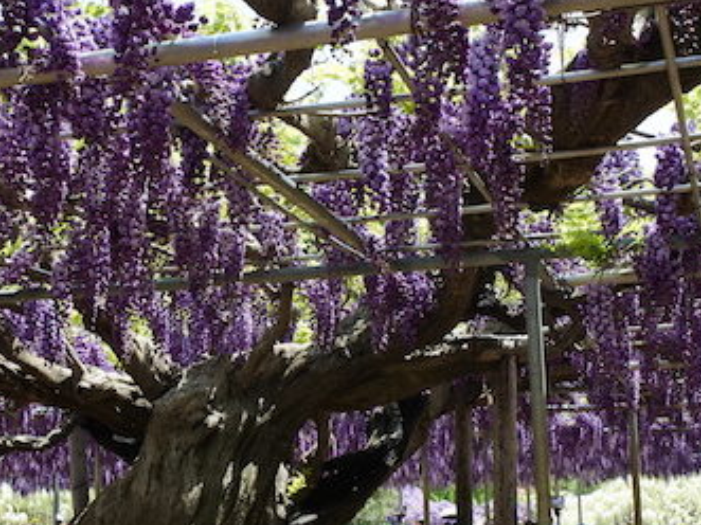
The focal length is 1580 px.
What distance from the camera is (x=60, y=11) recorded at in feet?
17.9

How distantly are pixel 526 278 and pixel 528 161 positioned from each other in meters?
1.00

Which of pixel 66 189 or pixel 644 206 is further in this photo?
pixel 644 206

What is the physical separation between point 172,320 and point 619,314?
3.95 m

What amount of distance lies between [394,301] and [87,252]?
7.21 ft

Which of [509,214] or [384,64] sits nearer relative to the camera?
[384,64]

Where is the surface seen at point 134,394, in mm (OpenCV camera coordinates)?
(-1544, 947, 11241)

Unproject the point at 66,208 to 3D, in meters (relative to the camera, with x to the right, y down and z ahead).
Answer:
(-1.56, -0.30, 8.62)

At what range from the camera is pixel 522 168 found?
25.0 feet

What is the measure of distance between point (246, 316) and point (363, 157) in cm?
485

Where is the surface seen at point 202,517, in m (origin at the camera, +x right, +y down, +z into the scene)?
(-0.92, 1.58, 9.73)

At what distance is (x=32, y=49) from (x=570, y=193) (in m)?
3.28

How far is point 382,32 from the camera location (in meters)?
5.34

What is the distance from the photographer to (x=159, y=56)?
550 centimetres

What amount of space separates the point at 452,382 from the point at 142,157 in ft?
19.3

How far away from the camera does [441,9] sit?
521 centimetres

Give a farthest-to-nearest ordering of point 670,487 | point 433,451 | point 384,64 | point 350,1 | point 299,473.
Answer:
point 670,487 → point 433,451 → point 299,473 → point 384,64 → point 350,1

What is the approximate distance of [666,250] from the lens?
9.09 m

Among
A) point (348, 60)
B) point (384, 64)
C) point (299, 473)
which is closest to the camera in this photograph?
point (384, 64)

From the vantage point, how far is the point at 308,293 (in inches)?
454

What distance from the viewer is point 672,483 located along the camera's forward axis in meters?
28.6

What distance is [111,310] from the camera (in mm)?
9906

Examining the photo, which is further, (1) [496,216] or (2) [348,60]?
(2) [348,60]
